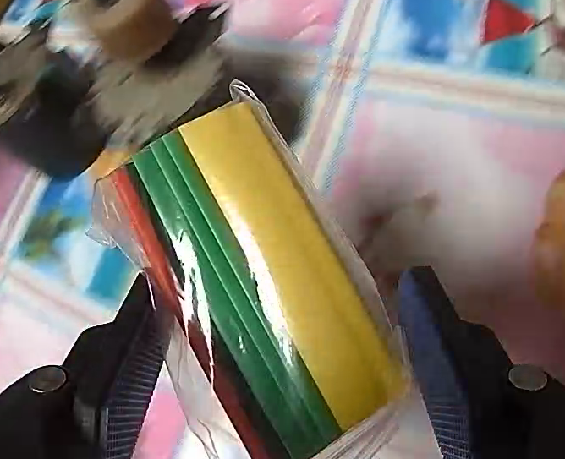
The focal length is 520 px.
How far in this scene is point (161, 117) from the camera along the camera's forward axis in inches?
6.28

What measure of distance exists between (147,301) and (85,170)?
153 millimetres

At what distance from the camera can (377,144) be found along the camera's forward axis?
0.20m

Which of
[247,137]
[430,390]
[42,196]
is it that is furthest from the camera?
[42,196]

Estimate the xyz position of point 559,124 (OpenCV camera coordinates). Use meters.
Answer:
(0.105, -0.036, 0.176)

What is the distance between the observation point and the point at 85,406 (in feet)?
0.24

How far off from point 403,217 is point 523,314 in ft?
0.18

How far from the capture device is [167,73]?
16.4 cm

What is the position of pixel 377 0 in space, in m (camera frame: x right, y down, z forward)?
(0.044, -0.103, 0.219)

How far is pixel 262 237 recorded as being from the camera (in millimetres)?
112

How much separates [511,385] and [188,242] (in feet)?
0.23

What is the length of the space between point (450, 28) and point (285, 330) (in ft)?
0.52

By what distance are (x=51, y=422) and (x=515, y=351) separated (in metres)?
0.14

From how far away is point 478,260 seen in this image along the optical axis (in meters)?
0.17

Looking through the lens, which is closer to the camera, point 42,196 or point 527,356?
point 527,356

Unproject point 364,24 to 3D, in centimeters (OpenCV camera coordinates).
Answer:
(3.6, -9.0, 21.7)

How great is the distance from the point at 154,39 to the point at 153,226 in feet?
0.25

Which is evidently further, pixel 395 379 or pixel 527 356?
pixel 527 356

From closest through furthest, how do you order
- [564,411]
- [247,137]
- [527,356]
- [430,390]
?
[564,411]
[430,390]
[247,137]
[527,356]

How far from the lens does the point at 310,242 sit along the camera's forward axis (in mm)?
114

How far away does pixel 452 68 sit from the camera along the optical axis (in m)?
0.20

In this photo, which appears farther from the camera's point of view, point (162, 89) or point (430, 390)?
point (162, 89)

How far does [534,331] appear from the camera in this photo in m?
0.16
